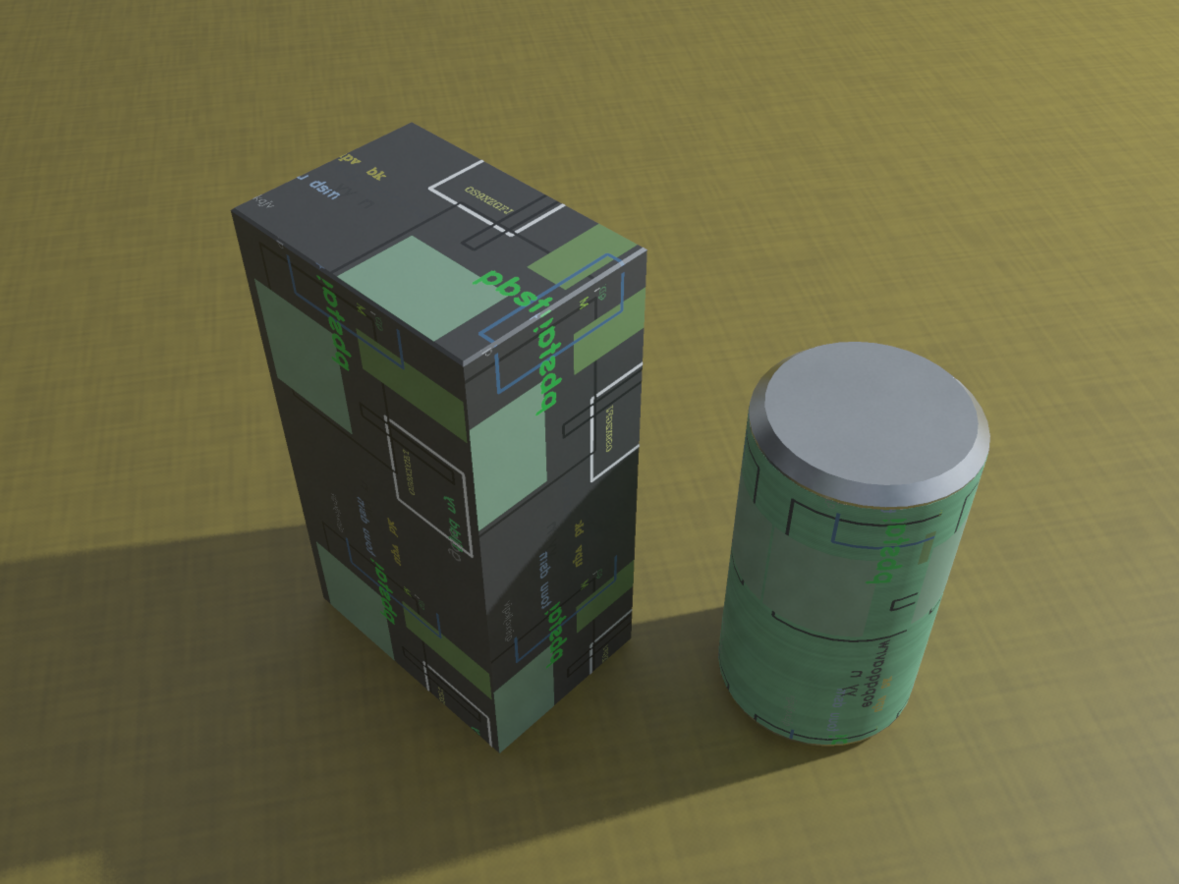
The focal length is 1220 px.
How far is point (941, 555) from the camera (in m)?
0.34
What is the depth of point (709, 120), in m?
0.69
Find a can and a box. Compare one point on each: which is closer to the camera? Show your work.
Can: at (845, 536), depth ≈ 32.6 cm
Box: at (457, 415), depth ≈ 29.6 cm
Compare the depths: 29.6 < 32.6
Closer to the camera: box
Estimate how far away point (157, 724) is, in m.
0.41
